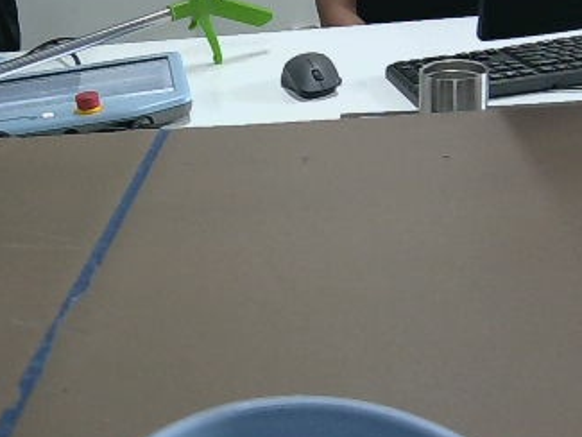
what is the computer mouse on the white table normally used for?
it's used to move the pointer and click on things on a computer.

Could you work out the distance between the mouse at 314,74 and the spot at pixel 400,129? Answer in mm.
415

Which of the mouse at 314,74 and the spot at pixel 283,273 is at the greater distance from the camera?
mouse at 314,74

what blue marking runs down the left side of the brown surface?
stripe

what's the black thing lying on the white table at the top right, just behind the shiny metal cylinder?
a computer keyboard

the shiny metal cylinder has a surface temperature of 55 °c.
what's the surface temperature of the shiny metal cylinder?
its surface temperature is 55 °c.

